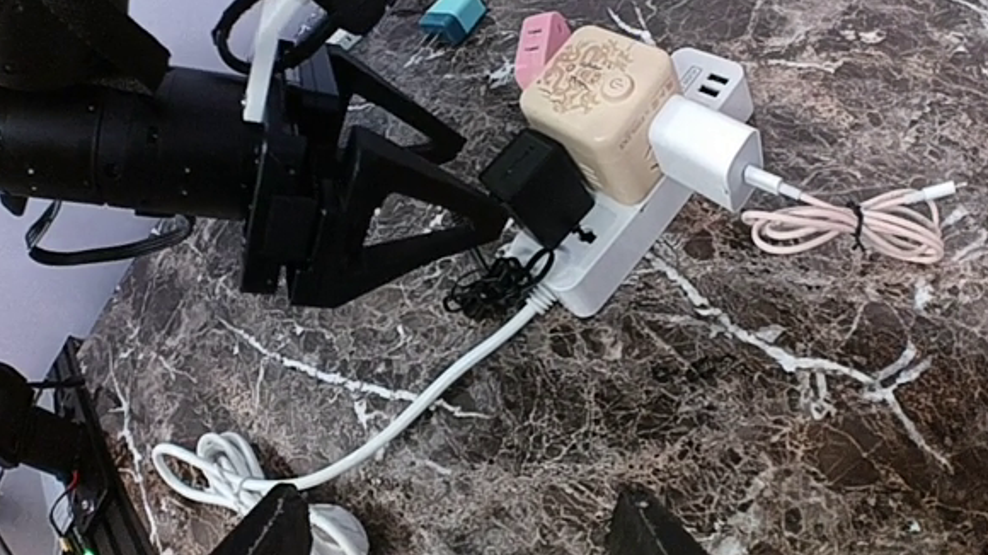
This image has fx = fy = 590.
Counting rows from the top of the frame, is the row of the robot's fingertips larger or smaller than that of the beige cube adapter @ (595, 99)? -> Larger
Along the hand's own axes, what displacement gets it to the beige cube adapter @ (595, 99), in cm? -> 5.6 cm to the right, then 3.0 cm up, then 17.6 cm forward
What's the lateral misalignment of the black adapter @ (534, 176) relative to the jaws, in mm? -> 32 mm to the right
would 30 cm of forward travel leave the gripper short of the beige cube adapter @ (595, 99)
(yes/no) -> No
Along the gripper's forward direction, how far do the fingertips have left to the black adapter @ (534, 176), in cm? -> 17.6 cm
